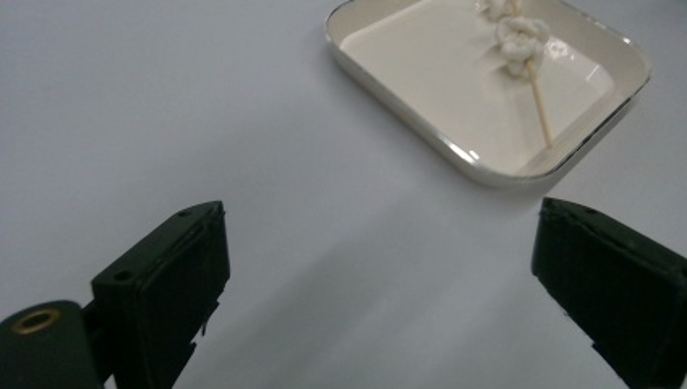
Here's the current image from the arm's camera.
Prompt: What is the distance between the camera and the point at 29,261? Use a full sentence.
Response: Looking through the camera, the point at 29,261 is about 13.9 cm away.

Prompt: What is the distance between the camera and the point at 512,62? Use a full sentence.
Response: Looking through the camera, the point at 512,62 is about 22.0 cm away.

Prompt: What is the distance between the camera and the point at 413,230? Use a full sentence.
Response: Looking through the camera, the point at 413,230 is about 15.7 cm away.

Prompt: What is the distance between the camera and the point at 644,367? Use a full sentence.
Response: Looking through the camera, the point at 644,367 is about 6.3 cm away.

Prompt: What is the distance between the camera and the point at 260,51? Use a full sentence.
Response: Looking through the camera, the point at 260,51 is about 21.4 cm away.

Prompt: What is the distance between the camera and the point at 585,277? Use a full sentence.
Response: Looking through the camera, the point at 585,277 is about 7.5 cm away.

